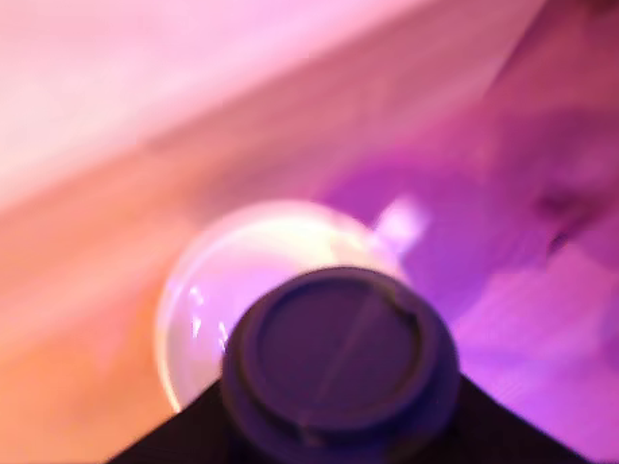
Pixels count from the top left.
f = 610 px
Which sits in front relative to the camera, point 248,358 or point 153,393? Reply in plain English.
Of point 153,393 and point 248,358, the one nearer the lens is point 248,358.
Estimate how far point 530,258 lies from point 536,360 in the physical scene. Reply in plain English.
Going straight from point 536,360 to point 530,258 covers 4.4 centimetres.
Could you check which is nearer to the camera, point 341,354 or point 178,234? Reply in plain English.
Out of point 341,354 and point 178,234, closest to the camera is point 341,354.
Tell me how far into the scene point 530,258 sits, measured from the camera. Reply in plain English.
The z-distance from the camera to point 530,258 is 27.1 centimetres.
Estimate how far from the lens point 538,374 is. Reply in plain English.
From where the picture was taken, point 538,374 is about 25.9 centimetres away.
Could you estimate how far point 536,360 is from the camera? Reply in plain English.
Along the camera's viewing axis, point 536,360 is 26.0 centimetres out.
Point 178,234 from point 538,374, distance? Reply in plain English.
Measured in 3D, the distance from point 178,234 to point 538,374 is 16.5 centimetres.
